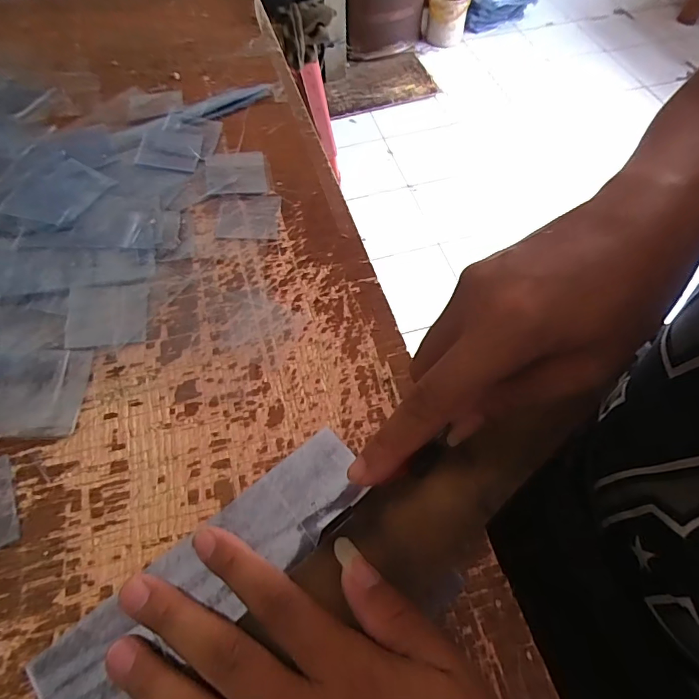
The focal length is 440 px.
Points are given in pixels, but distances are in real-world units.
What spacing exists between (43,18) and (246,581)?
1.893 feet

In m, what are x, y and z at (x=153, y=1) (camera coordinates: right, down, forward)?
(-0.213, -0.378, 0.477)

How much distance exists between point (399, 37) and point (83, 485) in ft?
7.88

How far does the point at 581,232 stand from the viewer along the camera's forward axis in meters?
0.19

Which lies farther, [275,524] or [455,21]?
[455,21]

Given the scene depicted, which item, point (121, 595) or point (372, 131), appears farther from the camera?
point (372, 131)

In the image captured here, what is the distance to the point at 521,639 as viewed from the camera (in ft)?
0.68

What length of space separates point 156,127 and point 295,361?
247 mm

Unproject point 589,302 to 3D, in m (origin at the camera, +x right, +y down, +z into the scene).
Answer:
(0.095, -0.019, 0.174)

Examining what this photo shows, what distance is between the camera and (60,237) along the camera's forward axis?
1.007 ft

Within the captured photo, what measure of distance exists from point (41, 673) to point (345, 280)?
25.9 cm

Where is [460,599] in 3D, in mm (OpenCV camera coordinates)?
(54, 122, 215)

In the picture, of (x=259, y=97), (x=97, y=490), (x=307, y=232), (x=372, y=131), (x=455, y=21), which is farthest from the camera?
(x=455, y=21)

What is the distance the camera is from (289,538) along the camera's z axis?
220mm

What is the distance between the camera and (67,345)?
0.889ft

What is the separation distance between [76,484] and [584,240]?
275 millimetres

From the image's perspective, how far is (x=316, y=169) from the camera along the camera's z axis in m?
0.37

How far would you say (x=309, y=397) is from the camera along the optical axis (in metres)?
0.26

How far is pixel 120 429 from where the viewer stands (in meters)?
0.25

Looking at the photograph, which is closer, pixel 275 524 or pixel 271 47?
pixel 275 524

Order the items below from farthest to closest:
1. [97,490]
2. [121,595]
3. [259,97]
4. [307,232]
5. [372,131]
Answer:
[372,131] > [259,97] > [307,232] > [97,490] > [121,595]

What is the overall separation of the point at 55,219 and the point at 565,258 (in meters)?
0.33

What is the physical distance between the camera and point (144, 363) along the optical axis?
0.27 meters
